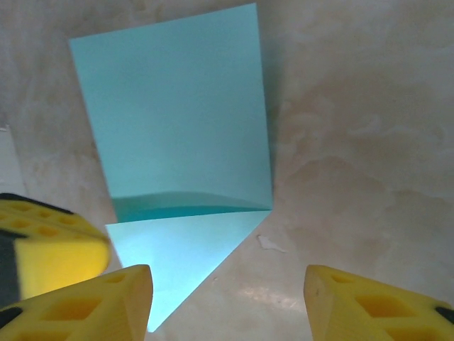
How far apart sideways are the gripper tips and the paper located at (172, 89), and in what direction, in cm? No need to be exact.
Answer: left by 3
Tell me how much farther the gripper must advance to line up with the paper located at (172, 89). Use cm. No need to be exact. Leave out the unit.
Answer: 8
